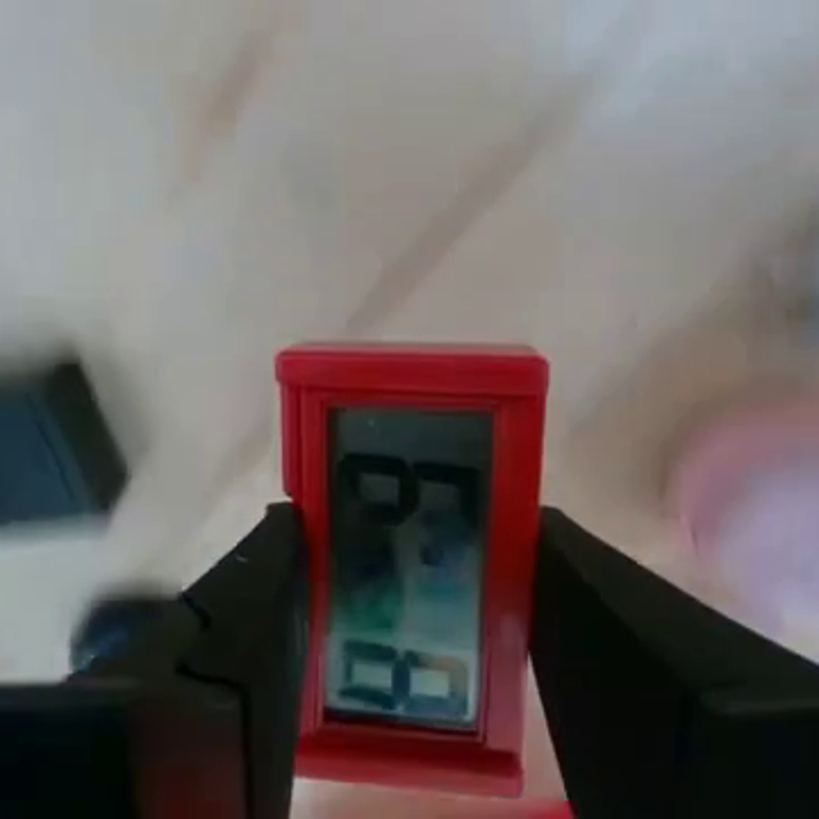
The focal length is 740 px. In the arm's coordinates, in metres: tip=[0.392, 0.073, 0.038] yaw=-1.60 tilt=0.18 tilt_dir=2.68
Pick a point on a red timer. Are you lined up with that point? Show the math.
Red timer: pixel (408, 419)
Spot straight below the gripper: (419, 541)
Offset right in the picture ≈ -0.003 m
Offset up in the picture ≈ 0.024 m
Picture right, in the arm's axes = (cos(yaw), sin(yaw)) = (cos(-1.60), sin(-1.60)) = (-0.029, -1.000)
Picture up, in the arm's axes = (-sin(yaw), cos(yaw)) = (1.000, -0.029)
Move = offset right × picture right + offset up × picture up = -0.003 × (-0.029, -1.000) + 0.024 × (1.000, -0.029) = (0.024, 0.002) m
New position = tip + move = (0.392, 0.073) + (0.024, 0.002) = (0.416, 0.075) m
Distance to move = √(0.024² + 0.002²) = 0.024 m
Lined up (within 0.02 m)? 0.024 ≥ 0.02, so no
